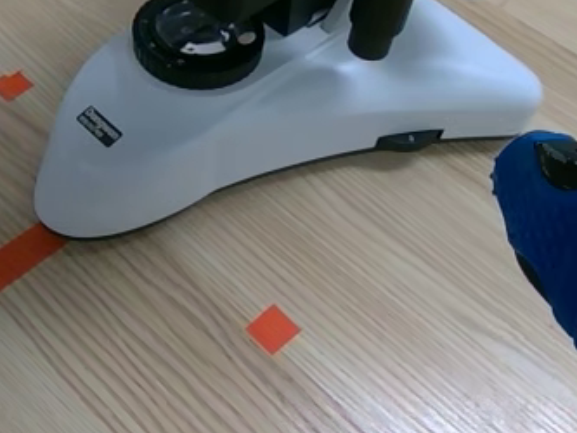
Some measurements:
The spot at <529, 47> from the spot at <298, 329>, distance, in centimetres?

29.7

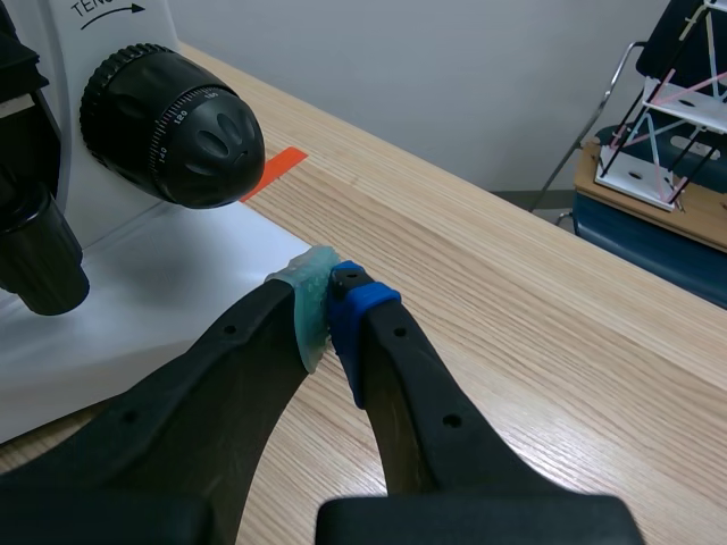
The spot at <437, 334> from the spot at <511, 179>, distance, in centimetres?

116.7

